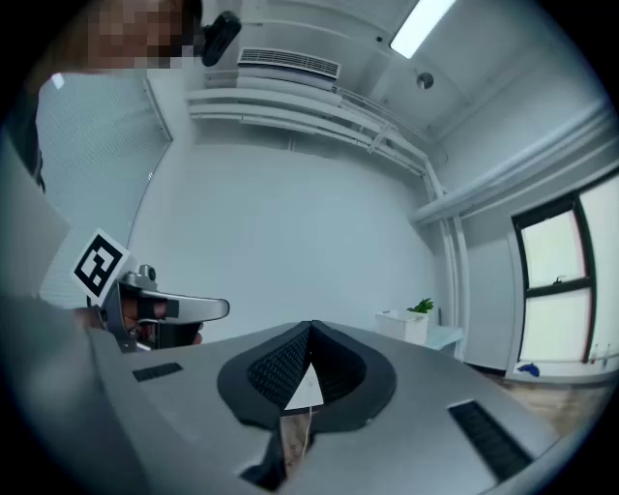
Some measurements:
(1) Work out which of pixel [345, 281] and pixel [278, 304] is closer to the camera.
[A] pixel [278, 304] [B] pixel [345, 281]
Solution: A
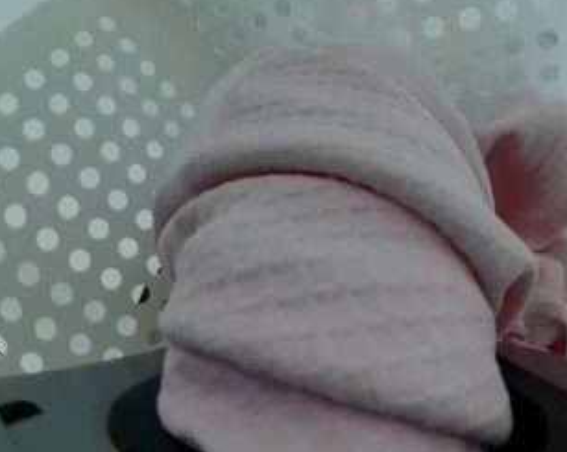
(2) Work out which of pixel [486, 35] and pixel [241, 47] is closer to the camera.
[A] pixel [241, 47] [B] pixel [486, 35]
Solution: B
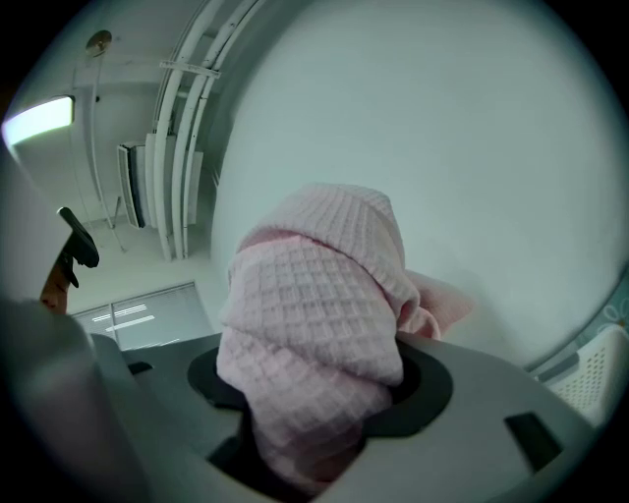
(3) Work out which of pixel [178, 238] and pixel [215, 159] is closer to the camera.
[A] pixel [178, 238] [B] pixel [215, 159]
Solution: B
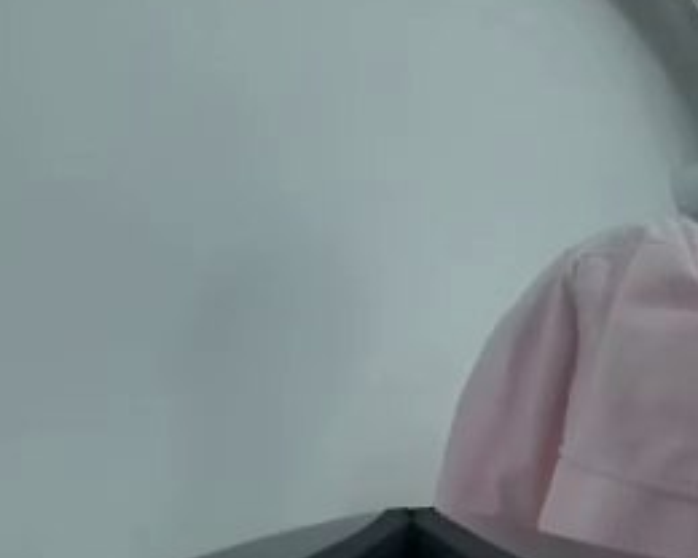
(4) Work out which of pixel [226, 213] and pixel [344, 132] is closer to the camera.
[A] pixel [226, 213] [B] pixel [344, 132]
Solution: A
